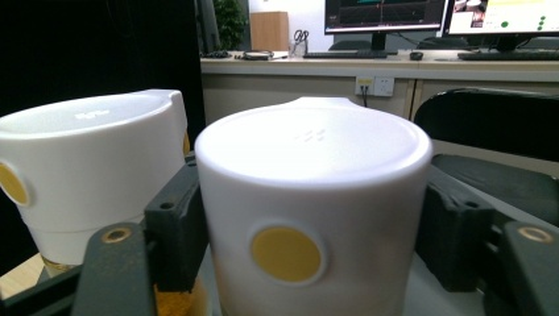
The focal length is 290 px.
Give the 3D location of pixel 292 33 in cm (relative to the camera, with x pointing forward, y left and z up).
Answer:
(356.1, -16.2, 154.9)

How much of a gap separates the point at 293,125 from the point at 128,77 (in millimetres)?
1530

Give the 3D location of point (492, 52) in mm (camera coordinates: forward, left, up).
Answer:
(1385, -1038, 516)

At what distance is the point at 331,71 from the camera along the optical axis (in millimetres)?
1397

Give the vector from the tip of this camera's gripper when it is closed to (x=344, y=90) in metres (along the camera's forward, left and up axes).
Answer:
(1.315, -0.318, 0.344)

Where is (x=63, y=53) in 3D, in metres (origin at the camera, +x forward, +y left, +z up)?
(1.097, 0.828, 0.404)

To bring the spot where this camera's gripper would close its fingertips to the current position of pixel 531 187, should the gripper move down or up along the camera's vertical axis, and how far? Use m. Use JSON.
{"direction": "down", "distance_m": 0.090}

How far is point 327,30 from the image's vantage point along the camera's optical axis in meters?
1.673

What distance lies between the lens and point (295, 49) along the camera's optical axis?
1.663 m

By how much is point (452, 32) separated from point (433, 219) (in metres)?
1.692

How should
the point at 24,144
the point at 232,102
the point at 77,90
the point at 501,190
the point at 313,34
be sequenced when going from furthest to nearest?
the point at 313,34
the point at 232,102
the point at 77,90
the point at 501,190
the point at 24,144

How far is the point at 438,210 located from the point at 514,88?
147.6 centimetres

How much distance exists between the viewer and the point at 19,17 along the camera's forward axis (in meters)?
0.955

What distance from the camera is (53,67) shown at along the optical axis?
1065 millimetres

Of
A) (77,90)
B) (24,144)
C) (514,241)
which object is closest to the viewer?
(514,241)

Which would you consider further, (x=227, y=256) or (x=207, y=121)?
(x=207, y=121)

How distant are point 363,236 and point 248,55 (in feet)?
5.368

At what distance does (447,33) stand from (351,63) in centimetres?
52.2

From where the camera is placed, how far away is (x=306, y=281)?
6.5 centimetres

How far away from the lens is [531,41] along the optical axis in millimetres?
1352

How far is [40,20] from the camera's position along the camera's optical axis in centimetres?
101.2

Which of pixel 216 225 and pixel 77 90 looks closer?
pixel 216 225

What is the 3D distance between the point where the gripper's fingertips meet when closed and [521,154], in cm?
88.3

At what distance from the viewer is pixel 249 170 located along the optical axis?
6.1cm

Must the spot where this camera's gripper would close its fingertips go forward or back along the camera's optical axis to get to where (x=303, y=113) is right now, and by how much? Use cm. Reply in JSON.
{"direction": "back", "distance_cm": 2.1}

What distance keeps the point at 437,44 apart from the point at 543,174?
0.936 metres
